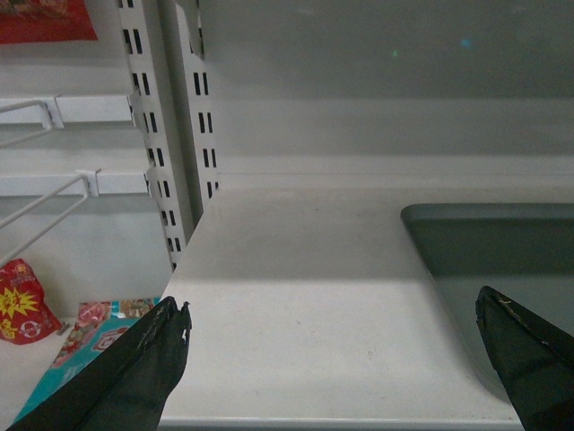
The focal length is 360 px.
> Are the camera and the point at (259, 310) more than 50 centimeters apart?
(1) Yes
(2) No
2
> Tell me the distance between the camera and the shelf at (305, 304).
(1) 31 centimeters
(2) 58 centimeters
1
> Depth of the point at (456, 392) from the viewer?
(1) 13 centimeters
(2) 24 centimeters
(3) 74 centimeters
(4) 42 centimeters
2
> Depth of the point at (194, 168) from the viewer?
(1) 25 centimeters
(2) 12 centimeters
(3) 53 centimeters
3
> Give the depth of the point at (170, 355) relative to the camera.
(1) 6 centimeters
(2) 4 centimeters
(3) 9 centimeters
3
> Which is the far one, the point at (442, 300) or the point at (481, 404)?
(1) the point at (442, 300)
(2) the point at (481, 404)
1
